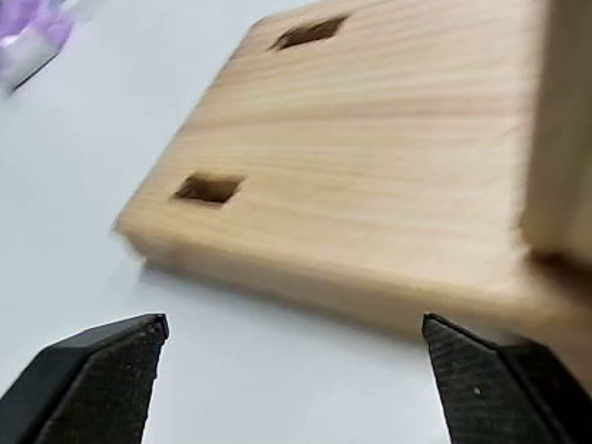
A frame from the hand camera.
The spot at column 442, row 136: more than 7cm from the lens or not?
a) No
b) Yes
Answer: b
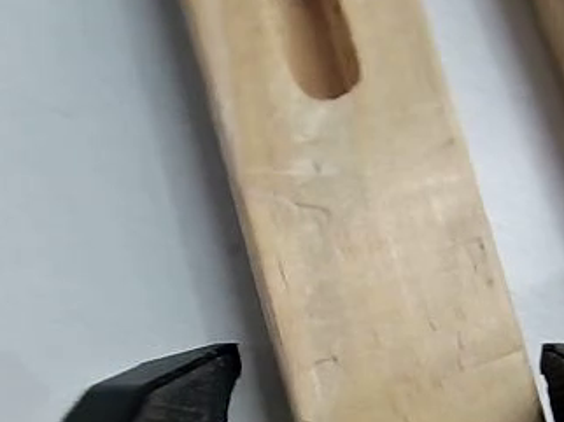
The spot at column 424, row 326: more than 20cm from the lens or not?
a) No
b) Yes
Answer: a
